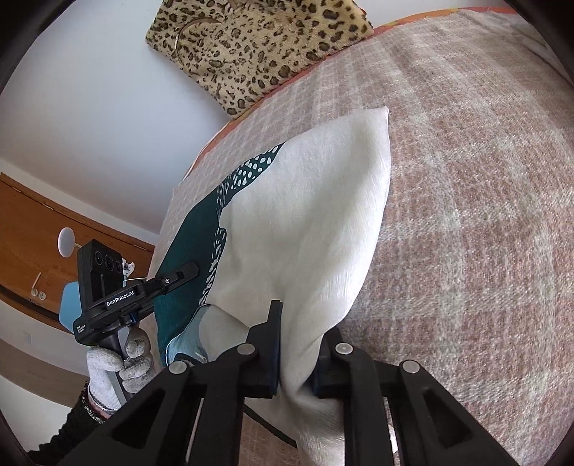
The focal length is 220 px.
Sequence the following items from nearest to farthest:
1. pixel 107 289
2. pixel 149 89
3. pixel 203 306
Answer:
1. pixel 203 306
2. pixel 107 289
3. pixel 149 89

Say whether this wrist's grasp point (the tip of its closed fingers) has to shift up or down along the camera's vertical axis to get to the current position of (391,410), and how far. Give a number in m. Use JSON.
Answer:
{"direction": "down", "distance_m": 0.024}

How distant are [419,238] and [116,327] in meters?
0.29

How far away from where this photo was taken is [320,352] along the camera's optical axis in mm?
80

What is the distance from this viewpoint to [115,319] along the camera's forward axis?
0.553ft

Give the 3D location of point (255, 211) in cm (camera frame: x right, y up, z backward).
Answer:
(-2.6, 2.9, -16.8)

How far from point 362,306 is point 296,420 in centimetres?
6.6

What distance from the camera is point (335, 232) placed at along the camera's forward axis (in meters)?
0.11

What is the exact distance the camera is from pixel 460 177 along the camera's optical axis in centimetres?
8.5

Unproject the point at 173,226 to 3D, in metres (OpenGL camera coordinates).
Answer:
(-0.276, 0.055, -0.472)

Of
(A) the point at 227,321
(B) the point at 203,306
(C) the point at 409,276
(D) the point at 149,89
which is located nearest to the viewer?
(C) the point at 409,276

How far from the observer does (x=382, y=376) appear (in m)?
0.07

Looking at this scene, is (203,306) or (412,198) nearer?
(412,198)

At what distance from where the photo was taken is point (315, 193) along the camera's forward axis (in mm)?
136

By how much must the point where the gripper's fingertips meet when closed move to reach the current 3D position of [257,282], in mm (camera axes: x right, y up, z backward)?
(-23, 14, -18)

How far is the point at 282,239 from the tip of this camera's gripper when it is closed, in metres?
0.05

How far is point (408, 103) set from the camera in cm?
11.9

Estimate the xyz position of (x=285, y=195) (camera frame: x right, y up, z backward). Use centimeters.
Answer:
(-0.3, 3.8, -15.3)

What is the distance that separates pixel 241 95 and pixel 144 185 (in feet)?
2.92

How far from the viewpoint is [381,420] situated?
1.73 inches

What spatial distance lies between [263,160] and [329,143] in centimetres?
6.2

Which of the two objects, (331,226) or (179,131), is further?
(179,131)

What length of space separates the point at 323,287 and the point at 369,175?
2.57 inches

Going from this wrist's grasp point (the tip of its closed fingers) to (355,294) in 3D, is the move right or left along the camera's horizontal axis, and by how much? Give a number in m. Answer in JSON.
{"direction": "right", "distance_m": 0.030}

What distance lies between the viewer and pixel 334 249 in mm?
104

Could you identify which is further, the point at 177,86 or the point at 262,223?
the point at 177,86

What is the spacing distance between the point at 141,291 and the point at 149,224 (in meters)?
1.63
